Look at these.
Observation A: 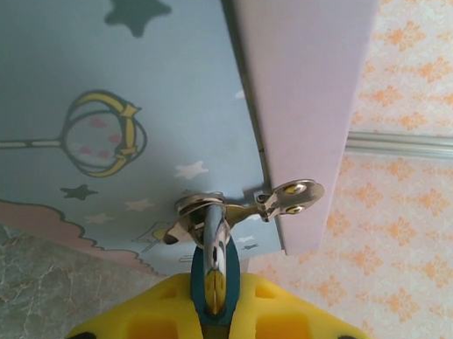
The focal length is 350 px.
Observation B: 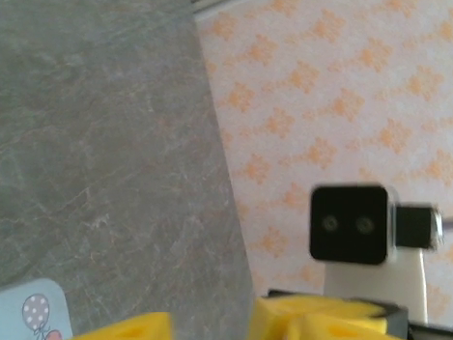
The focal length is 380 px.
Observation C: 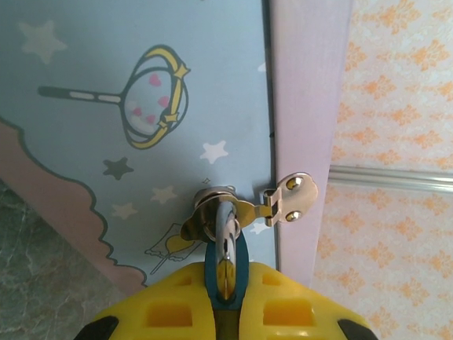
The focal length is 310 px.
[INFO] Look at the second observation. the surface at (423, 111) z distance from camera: 625 mm
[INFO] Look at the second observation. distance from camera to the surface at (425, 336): 164 mm
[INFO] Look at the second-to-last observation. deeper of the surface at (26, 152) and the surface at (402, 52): The surface at (402, 52)
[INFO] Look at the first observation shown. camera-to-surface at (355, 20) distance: 43 mm
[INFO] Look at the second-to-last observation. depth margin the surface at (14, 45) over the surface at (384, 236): 125 mm
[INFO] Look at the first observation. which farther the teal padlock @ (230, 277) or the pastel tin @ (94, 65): The teal padlock
